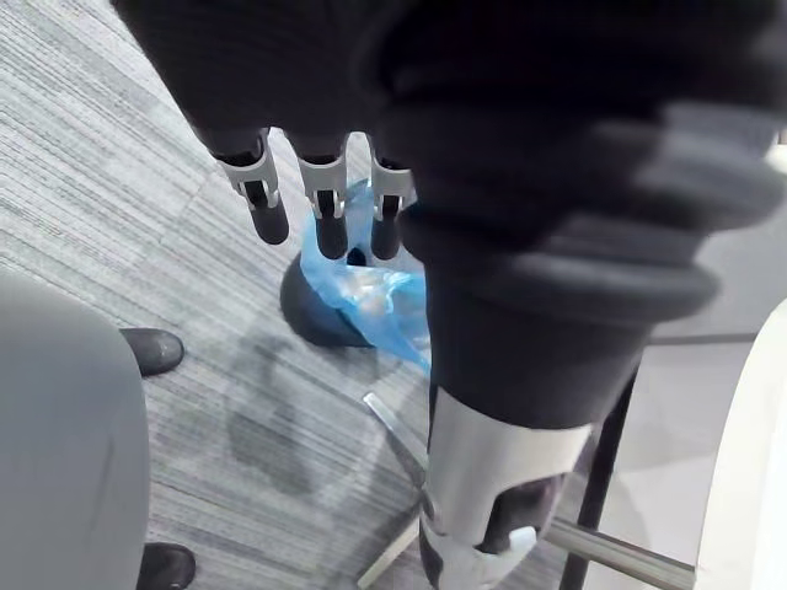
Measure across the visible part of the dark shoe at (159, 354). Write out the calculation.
Actual size ≈ 6.3 cm
Endpoints: (146, 328), (167, 370)
Size in pixels = √((167 - 146)² + (370 - 328)²) = 47 px
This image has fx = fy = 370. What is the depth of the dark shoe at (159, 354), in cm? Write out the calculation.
Depth = focal length · actual size / size in pixels = 370 · 6.3 / 47 = 49.6 cm
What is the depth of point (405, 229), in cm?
6.6
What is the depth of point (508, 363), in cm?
6.2
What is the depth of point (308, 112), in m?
0.070
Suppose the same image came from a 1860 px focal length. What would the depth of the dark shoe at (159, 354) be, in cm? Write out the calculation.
Depth = focal length · actual size / size in pixels = 1860 · 6.3 / 47 = 249.3 cm
